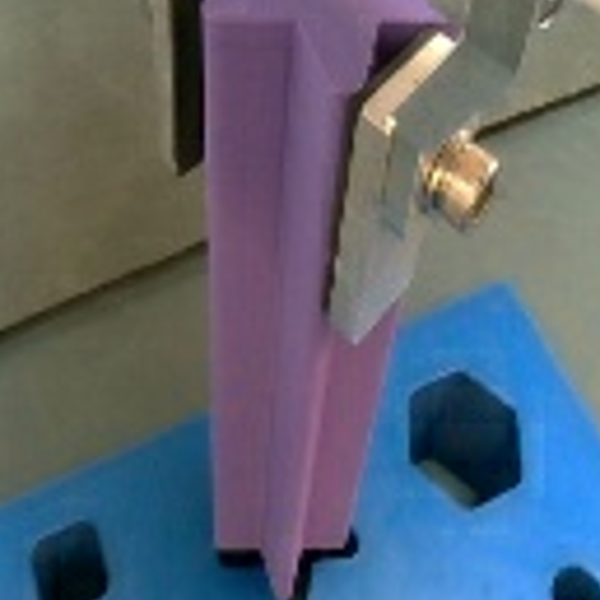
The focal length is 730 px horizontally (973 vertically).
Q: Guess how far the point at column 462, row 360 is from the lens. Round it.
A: 11in
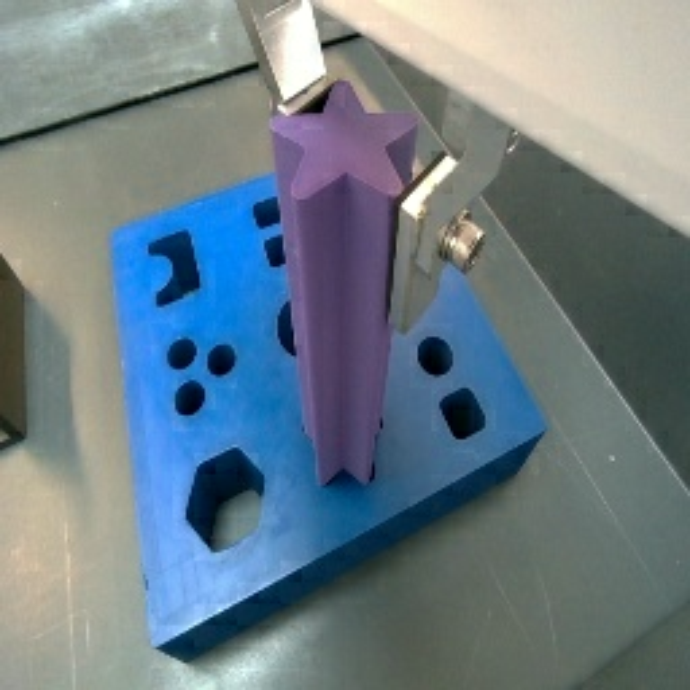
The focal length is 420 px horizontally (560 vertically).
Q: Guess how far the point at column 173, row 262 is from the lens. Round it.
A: 13in
